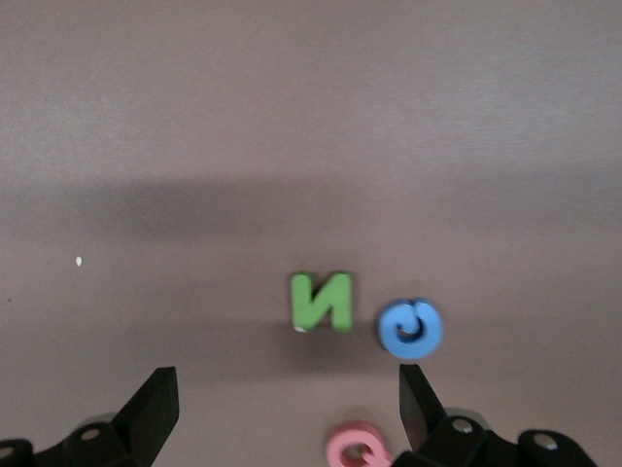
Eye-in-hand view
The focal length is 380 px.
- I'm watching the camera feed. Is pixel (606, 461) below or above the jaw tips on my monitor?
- below
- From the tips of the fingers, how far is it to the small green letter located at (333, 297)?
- 1.7 in
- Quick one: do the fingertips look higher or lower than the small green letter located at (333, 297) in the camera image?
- lower
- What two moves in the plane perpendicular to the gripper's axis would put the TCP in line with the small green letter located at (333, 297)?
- right: 0.8 in / up: 1.0 in
